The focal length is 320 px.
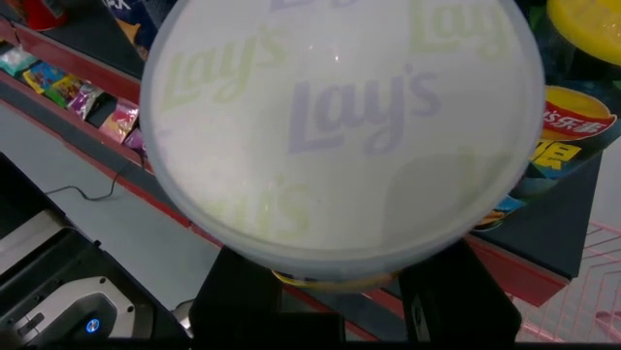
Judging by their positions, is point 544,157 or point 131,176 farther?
point 131,176

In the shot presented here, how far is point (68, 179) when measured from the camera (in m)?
1.478

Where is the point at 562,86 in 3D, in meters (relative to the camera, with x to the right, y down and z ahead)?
(0.122, -0.043, 0.156)

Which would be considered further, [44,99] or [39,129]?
[39,129]

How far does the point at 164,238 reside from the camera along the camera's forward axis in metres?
1.290

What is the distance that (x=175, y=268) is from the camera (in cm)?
123.6

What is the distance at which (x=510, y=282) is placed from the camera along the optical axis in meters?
0.303

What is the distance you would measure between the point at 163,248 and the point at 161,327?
0.955 m

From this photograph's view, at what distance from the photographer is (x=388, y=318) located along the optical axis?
100.5 cm

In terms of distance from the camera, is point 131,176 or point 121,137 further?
point 131,176

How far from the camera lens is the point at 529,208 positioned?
1.007 feet

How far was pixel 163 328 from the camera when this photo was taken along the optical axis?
0.404 metres

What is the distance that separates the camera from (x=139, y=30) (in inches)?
14.09

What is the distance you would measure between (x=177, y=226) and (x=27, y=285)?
884mm

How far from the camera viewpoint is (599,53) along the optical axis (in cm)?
13.6

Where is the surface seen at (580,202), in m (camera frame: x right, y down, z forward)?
(0.255, 0.025, 0.306)

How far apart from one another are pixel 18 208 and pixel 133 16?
1.131ft

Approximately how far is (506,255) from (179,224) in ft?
4.059

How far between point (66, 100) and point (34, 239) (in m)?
0.790

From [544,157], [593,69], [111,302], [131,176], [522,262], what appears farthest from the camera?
[131,176]

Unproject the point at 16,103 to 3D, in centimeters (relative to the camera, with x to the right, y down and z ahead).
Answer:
(-145.1, -36.0, 162.0)

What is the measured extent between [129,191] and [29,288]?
1.060 metres

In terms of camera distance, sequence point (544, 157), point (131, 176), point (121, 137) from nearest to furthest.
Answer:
point (544, 157)
point (121, 137)
point (131, 176)
